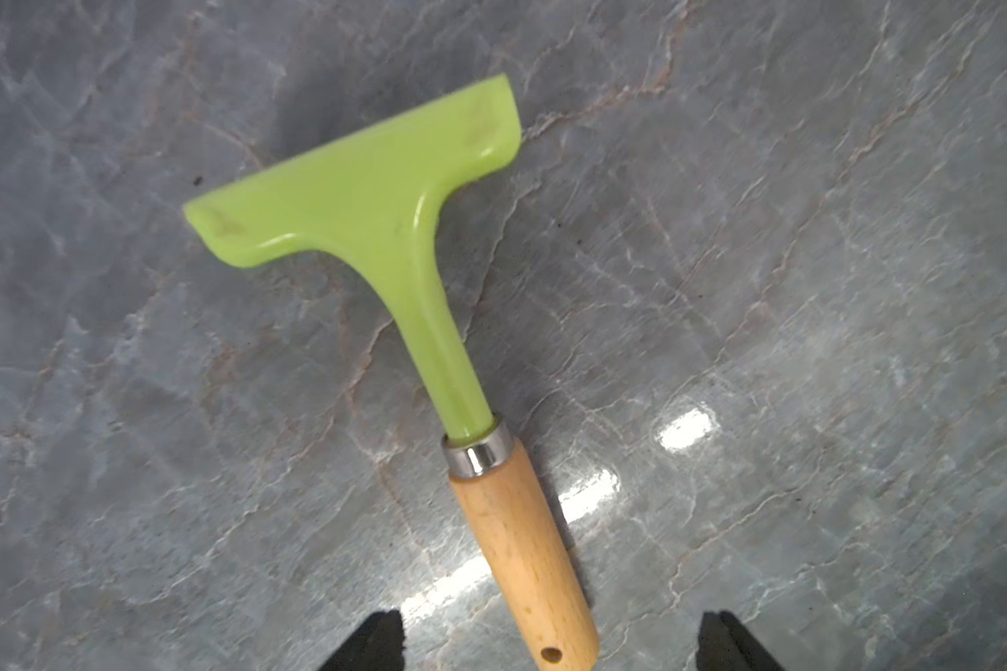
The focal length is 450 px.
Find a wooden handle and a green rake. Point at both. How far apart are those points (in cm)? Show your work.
Wooden handle: at (520, 553), depth ≈ 12.7 cm
Green rake: at (389, 208), depth ≈ 10.1 cm
Difference in the image plane ≈ 8.7 cm
Depth difference = 12.7 - 10.1 = 2.6 cm
Straight-line distance = sqrt(difference in the image plane^2 + depth difference^2) = sqrt(8.7^2 + 2.6^2) = 9.1 cm
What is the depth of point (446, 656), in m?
0.17
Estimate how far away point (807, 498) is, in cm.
16.0
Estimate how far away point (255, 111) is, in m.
0.13
